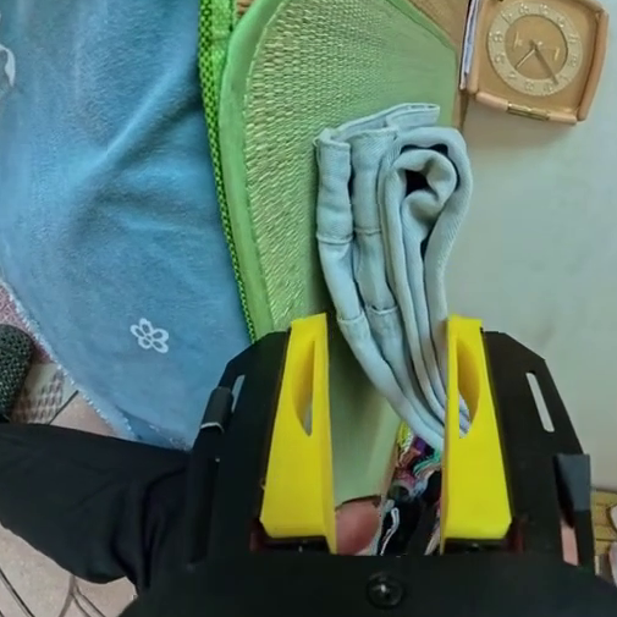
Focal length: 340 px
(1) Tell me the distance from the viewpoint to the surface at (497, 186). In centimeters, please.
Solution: 122.0 cm
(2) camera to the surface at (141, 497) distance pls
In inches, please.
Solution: 15.3 in
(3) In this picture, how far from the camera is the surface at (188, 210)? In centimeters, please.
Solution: 21.1 cm
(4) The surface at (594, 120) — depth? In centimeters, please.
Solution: 88.4 cm
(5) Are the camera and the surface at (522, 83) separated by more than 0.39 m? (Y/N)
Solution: Y
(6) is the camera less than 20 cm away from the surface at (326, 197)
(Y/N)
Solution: N
